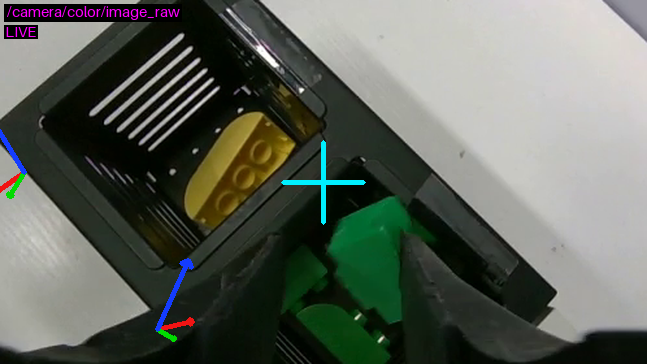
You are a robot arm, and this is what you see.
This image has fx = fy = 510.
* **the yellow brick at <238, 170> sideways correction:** left 57 millimetres
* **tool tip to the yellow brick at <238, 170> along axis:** 91 millimetres
